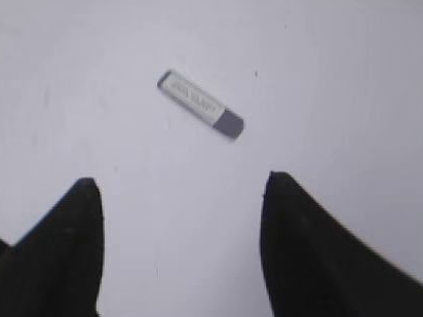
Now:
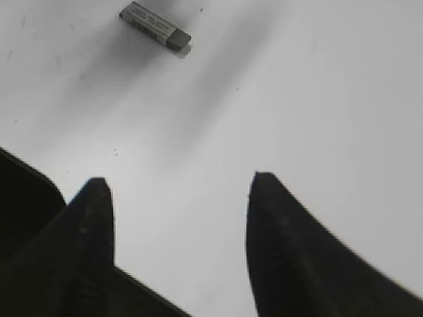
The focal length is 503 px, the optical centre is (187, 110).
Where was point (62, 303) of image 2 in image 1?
on the gripper
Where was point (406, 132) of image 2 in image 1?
out of view
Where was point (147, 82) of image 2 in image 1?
[190, 178]
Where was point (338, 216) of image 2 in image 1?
out of view
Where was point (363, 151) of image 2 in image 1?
out of view
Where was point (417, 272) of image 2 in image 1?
out of view
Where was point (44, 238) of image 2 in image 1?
on the gripper
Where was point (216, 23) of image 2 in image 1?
[273, 92]
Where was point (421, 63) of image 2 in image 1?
out of view
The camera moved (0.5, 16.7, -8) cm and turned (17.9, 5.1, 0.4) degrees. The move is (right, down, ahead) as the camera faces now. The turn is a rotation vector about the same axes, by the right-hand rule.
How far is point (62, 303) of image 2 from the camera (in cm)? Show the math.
Same point in image 1: it moves with the camera, so can't triangulate
Depth ≈ 7.4 cm
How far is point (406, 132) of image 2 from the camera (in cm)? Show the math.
Same point in image 1: out of view, so can't triangulate
Depth ≈ 37.9 cm
